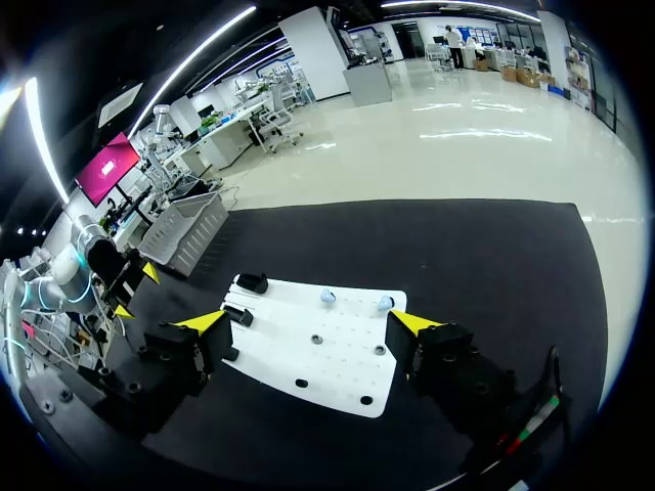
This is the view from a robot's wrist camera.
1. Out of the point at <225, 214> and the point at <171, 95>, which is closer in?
point at <225, 214>
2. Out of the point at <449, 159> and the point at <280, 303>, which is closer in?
point at <280, 303>
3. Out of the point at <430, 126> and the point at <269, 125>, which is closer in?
point at <430, 126>
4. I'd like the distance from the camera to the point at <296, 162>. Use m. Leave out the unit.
2.63
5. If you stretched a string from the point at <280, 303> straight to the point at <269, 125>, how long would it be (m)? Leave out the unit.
3.42
